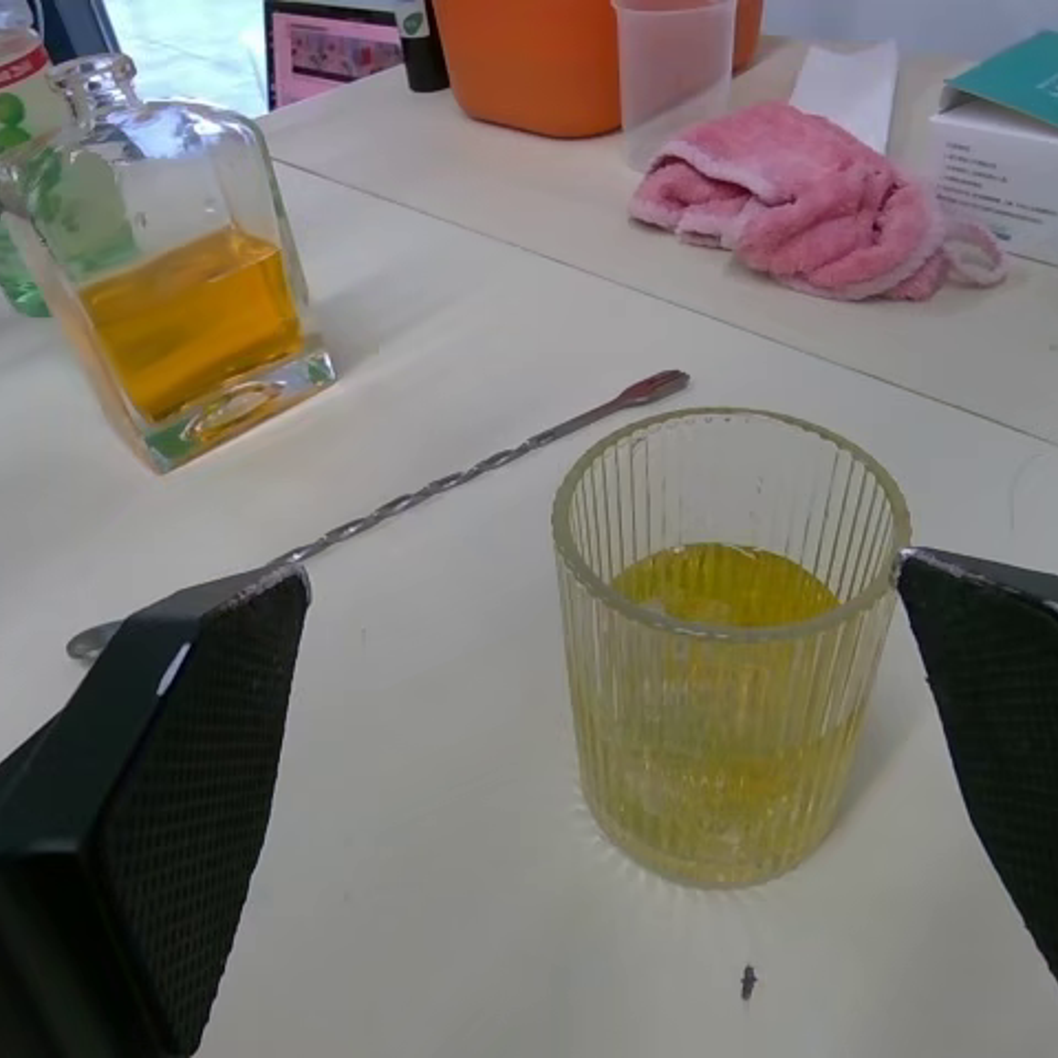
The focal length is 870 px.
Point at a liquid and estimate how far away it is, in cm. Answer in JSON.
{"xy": [199, 318], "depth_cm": 33.0}
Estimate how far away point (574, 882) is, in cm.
20.9
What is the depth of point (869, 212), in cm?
39.6
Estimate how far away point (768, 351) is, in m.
0.368
